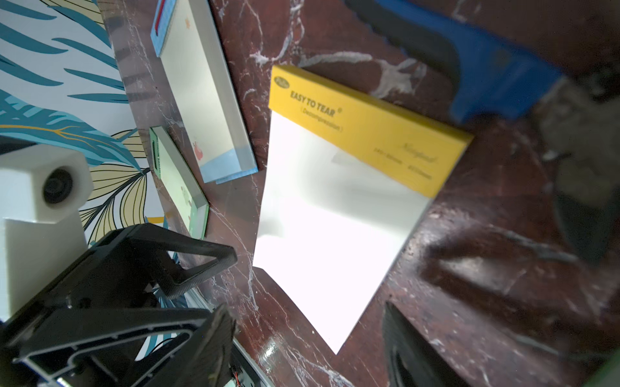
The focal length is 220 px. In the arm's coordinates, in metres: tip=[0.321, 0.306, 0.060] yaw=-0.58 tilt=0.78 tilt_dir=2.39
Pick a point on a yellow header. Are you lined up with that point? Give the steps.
Yellow header: pixel (412, 147)
Going straight down, the gripper lands at: (352, 272)
Error right in the picture: about 0.023 m
Error up in the picture: about 0.067 m
Picture right, in the arm's axes = (cos(yaw), sin(yaw)) = (cos(-0.58), sin(-0.58)) = (0.836, -0.548)
Picture up, in the arm's axes = (-sin(yaw), cos(yaw)) = (0.548, 0.836)
Move = error right * picture right + error up * picture up = 0.023 * (0.836, -0.548) + 0.067 * (0.548, 0.836) = (0.056, 0.043) m
Goal = tip + move = (0.321, 0.306) + (0.056, 0.043) = (0.377, 0.349) m
Distance to move = sqrt(0.056^2 + 0.043^2) = 0.071 m
Lined up (within 0.02 m)? 0.071 >= 0.02, so no
